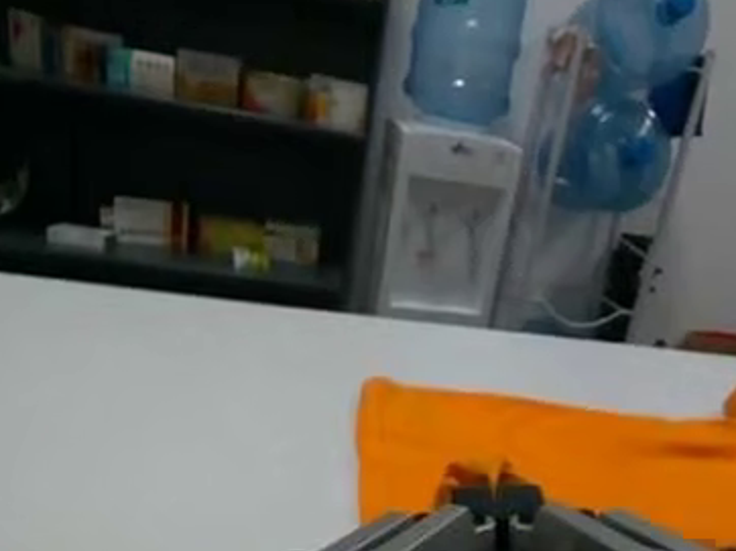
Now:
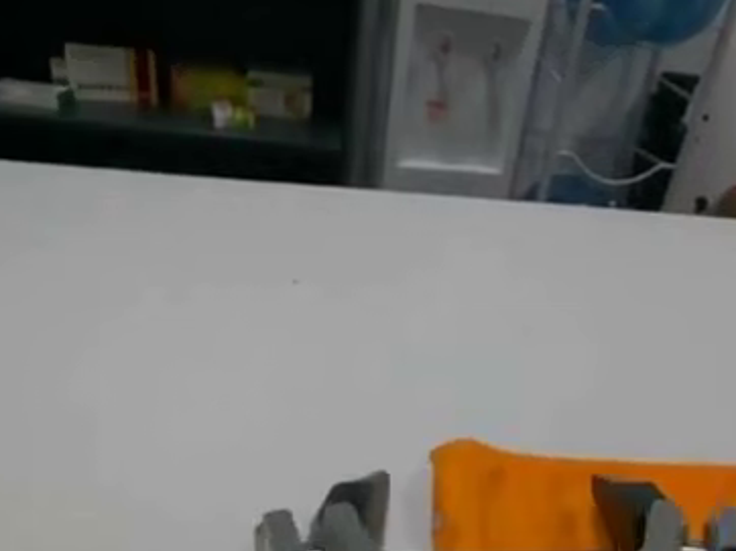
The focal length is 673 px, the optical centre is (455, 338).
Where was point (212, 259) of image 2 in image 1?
[255, 353]
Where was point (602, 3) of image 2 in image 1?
[564, 178]
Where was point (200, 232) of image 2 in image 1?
[246, 337]
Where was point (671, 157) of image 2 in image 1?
[630, 304]
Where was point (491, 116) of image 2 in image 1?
[471, 266]
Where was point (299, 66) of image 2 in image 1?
[309, 220]
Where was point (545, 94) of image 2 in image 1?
[521, 248]
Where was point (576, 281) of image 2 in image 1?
[495, 378]
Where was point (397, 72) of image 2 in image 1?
[392, 228]
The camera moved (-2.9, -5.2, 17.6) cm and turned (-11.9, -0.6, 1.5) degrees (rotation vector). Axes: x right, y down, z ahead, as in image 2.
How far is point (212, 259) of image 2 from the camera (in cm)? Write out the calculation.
Same point in image 1: (255, 353)
Lens distortion: small
Without the rotation = (255, 353) rotated by (11.9, 0.6, -1.5) degrees = (258, 217)
Disparity in x = 258 - 212 = 46 px
Pixels from centre = 258 - 455 = -197 px
Depth = (focal length · move right - pixels from centre · move ahead) / disparity = (673 · (-2.9) - (-197) · 17.6) / 46 = (-1951.7 - (-3467.2)) / 46 = 1515.5 / 46 = 32.9 cm
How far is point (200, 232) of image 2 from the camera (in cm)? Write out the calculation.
Same point in image 1: (246, 337)
Lens distortion: small
Without the rotation = (246, 337) rotated by (11.9, 0.6, -1.5) degrees = (248, 201)
Disparity in x = 248 - 200 = 48 px
Pixels from centre = 248 - 455 = -207 px
Depth = (focal length · move right - pixels from centre · move ahead) / disparity = (673 · (-2.9) - (-207) · 17.6) / 48 = (-1951.7 - (-3643.2)) / 48 = 1691.5 / 48 = 35.2 cm
